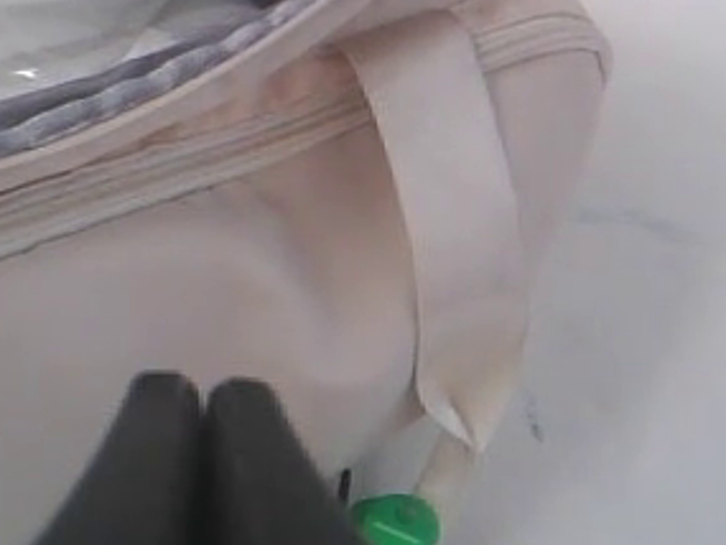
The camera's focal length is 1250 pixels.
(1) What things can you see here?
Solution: A pale pink bag with a strap, a small green object, dark gripper fingers and a white surface.
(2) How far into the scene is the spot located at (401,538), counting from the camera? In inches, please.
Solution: 15.3 inches, roughly.
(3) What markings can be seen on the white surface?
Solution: It has faint grey streaks, a bit like marble.
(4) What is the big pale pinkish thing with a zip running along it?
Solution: It looks like a soft fabric bag or pouch.
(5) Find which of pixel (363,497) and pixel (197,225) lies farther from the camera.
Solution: Pixel (363,497), I'd say.
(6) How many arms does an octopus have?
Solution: An octopus has eight arms.
